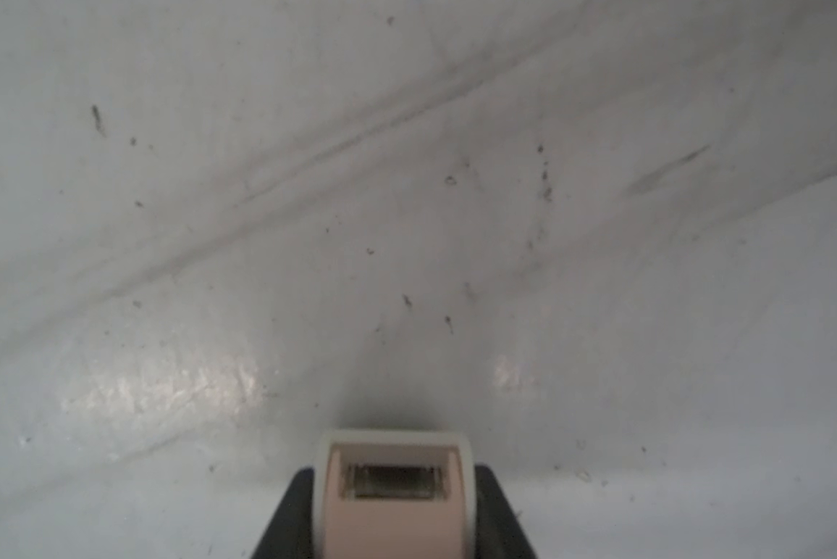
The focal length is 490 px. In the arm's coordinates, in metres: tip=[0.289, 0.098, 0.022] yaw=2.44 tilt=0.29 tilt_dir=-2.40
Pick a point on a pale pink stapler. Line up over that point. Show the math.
Pale pink stapler: at (397, 542)
Going straight down, the gripper lands at: (396, 495)
Error right in the picture ~ -0.001 m
Error up in the picture ~ 0.006 m (measured parallel to the ground, though from here the point appears below the landing spot)
Picture right, in the arm's axes = (cos(yaw), sin(yaw)) = (cos(2.44), sin(2.44)) = (-0.764, 0.645)
Picture up, in the arm's axes = (-sin(yaw), cos(yaw)) = (-0.645, -0.764)
Move = error right * picture right + error up * picture up = -0.001 * (-0.764, 0.645) + 0.006 * (-0.645, -0.764) = (-0.003, -0.005) m
New position = tip + move = (0.289, 0.098) + (-0.003, -0.005) = (0.286, 0.093) m
Length of the move = sqrt((-0.003)**2 + (-0.005)**2) = 0.006 m
Already lined up (within 0.02 m)? 0.006 < 0.02, so yes
